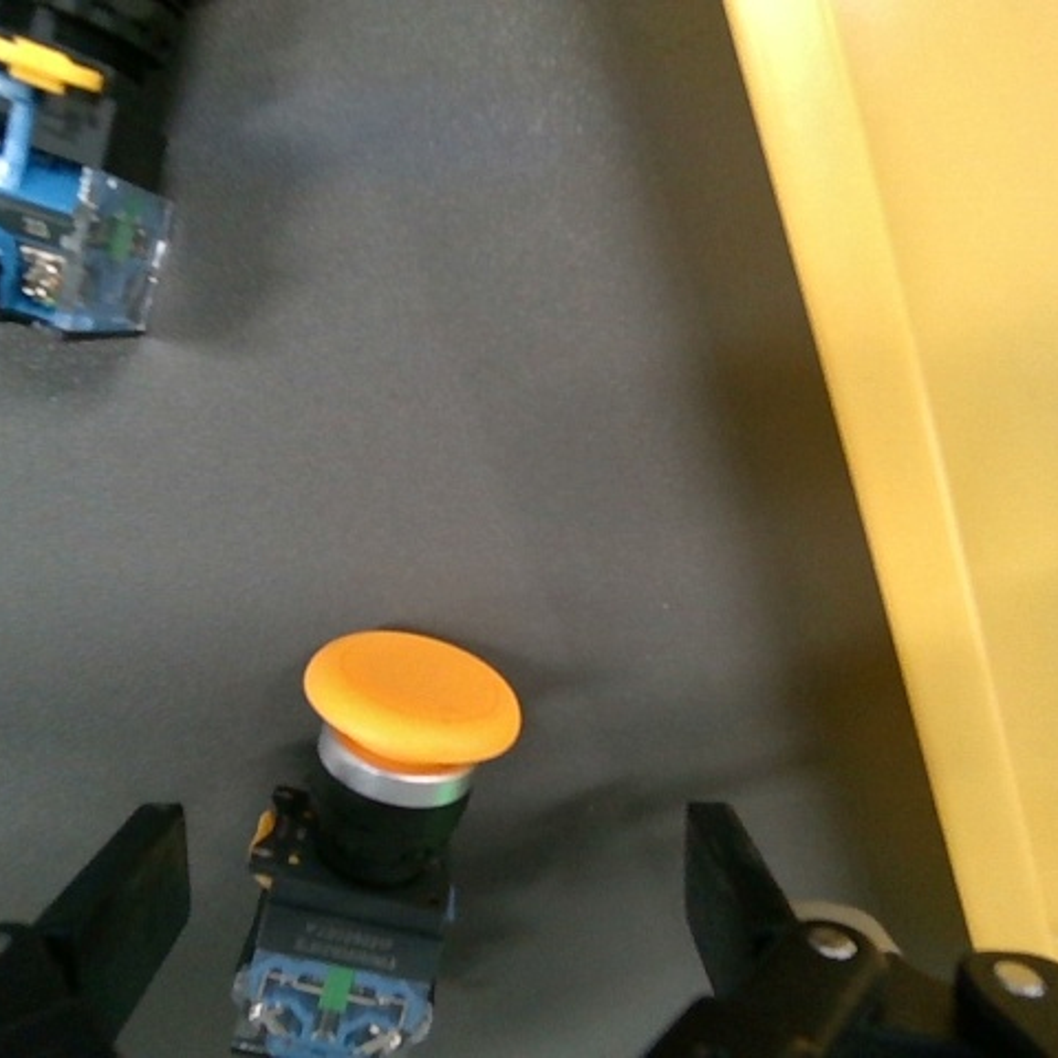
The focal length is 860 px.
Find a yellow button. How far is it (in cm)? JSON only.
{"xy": [413, 699], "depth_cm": 15.2}
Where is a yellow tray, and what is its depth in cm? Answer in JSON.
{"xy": [970, 153], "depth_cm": 15.3}
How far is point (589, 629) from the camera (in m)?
0.174
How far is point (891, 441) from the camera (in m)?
0.135
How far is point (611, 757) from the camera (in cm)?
18.0
